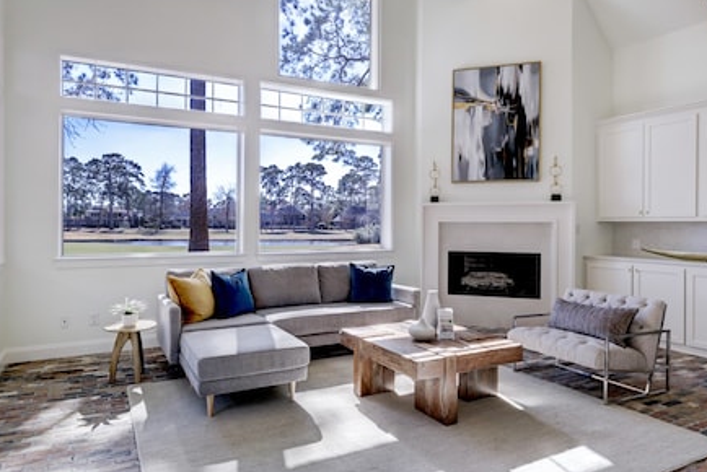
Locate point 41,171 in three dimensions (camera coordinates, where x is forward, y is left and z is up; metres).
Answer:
(4.14, 2.93, 0.61)

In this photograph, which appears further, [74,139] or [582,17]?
[582,17]

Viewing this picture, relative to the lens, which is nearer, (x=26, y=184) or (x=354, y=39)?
(x=26, y=184)

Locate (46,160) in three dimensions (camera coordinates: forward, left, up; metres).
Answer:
(4.16, 2.90, 0.71)

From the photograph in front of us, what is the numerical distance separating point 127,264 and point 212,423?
2.27 meters

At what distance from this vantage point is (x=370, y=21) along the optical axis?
6.15 meters

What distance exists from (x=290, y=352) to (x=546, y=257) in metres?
3.74

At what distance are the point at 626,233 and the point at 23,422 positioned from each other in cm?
643

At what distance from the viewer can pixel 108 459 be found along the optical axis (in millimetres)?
2503

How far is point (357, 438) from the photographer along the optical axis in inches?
113

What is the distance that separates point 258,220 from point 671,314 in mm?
4412

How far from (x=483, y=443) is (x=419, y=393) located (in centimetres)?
57

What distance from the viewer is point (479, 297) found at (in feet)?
20.0

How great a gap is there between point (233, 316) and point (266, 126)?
2.30 m

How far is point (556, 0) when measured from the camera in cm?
570

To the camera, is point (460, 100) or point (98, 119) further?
point (460, 100)

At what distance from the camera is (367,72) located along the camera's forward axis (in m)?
6.14

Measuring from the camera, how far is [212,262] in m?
5.06

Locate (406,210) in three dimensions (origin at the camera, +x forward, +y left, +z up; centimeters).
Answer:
(635, -67, 34)

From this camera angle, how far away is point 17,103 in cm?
401

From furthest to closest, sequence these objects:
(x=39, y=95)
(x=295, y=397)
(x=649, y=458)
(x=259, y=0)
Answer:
(x=259, y=0), (x=39, y=95), (x=295, y=397), (x=649, y=458)

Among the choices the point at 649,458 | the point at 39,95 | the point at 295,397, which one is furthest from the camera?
the point at 39,95

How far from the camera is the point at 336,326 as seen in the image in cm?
451
